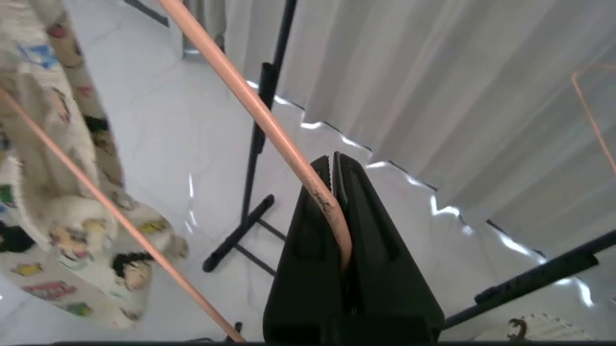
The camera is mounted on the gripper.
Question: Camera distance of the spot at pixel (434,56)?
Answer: 118.3 cm

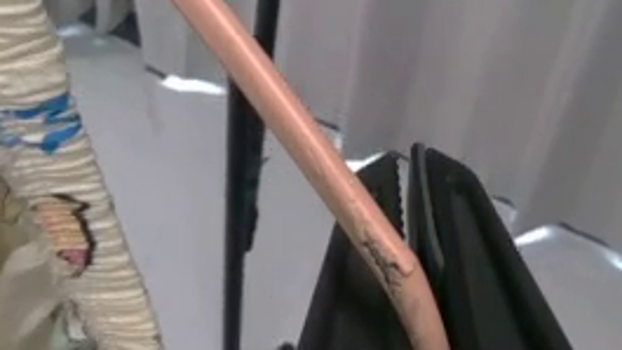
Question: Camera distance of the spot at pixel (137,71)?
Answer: 189.3 cm

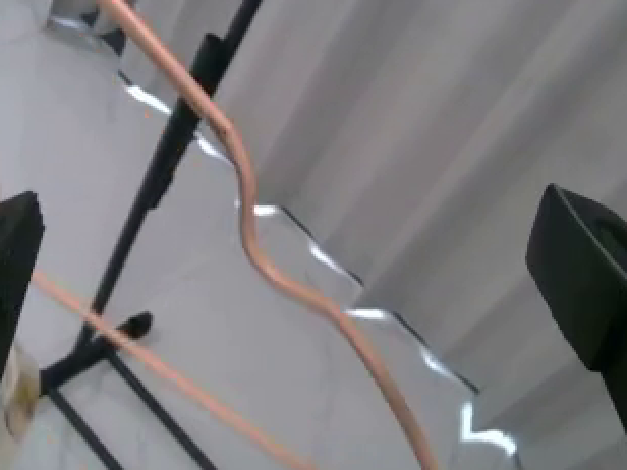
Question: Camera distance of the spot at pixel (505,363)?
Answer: 162.6 cm

